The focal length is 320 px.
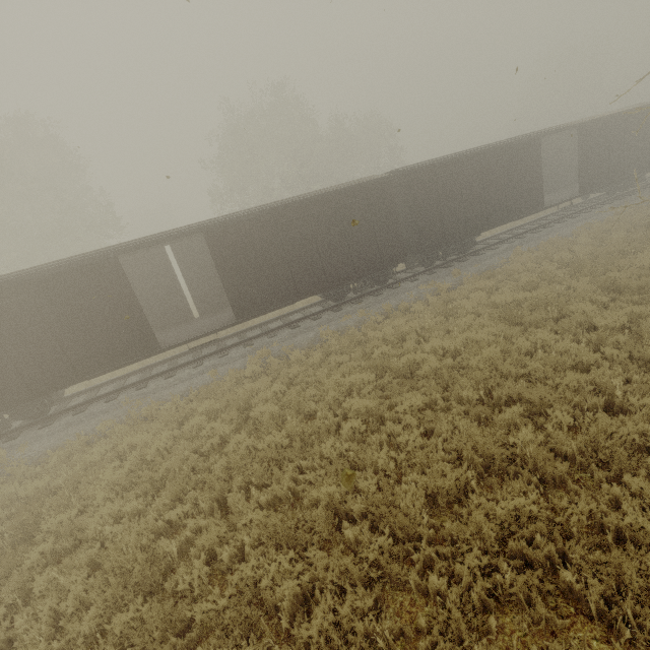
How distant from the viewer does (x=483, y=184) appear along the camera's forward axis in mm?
15305

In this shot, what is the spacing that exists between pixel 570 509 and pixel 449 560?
1.66 metres

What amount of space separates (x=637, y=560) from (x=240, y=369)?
9.94 meters

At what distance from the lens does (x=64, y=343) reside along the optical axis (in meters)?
10.4

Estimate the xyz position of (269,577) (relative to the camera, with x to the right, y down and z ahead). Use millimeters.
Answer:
(-749, 3416, 4398)

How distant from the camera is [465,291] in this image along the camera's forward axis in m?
12.9

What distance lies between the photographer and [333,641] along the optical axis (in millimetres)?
3756

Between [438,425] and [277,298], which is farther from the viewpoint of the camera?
[277,298]

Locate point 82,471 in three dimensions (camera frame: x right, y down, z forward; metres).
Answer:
(-6.14, 3.72, 8.23)

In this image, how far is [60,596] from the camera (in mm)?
5188

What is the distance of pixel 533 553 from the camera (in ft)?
13.3

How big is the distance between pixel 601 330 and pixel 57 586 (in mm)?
11799

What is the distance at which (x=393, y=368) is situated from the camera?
8.84 metres

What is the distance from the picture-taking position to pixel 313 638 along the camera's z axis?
3635 millimetres

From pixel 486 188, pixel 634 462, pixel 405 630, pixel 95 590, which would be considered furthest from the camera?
pixel 486 188

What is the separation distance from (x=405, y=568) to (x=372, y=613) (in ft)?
2.12

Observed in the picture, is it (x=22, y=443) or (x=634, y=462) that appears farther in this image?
(x=22, y=443)

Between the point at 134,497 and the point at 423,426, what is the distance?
6.44m

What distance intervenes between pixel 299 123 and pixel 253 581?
34.2 meters

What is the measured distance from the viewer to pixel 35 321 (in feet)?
32.9

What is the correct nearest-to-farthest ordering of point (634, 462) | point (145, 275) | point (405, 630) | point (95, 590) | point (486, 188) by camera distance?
1. point (405, 630)
2. point (634, 462)
3. point (95, 590)
4. point (145, 275)
5. point (486, 188)

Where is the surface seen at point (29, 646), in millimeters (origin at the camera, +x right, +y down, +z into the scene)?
(-4142, 4513, 4562)

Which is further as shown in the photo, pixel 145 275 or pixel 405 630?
pixel 145 275
